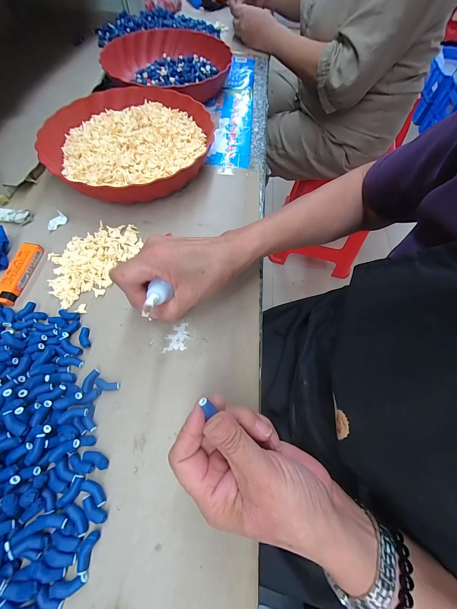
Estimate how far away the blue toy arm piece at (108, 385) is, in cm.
24.2
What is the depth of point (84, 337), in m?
0.26
